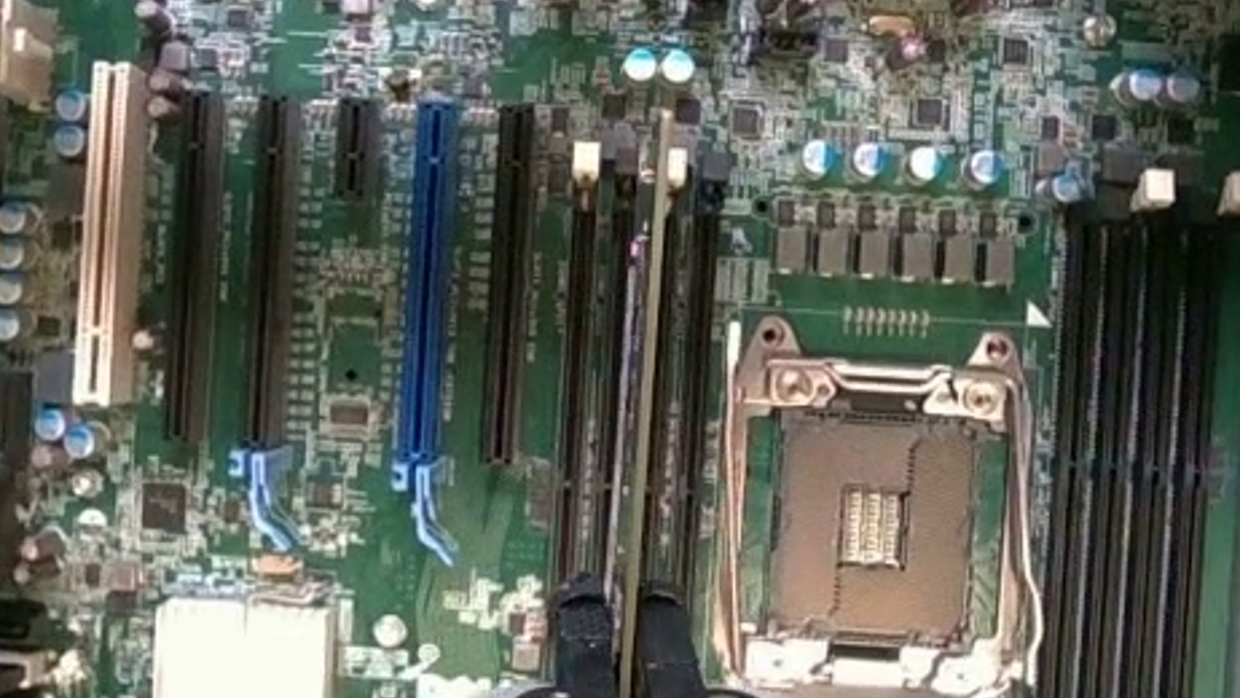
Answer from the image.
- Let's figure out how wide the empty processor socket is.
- I'd say 1.9 in.
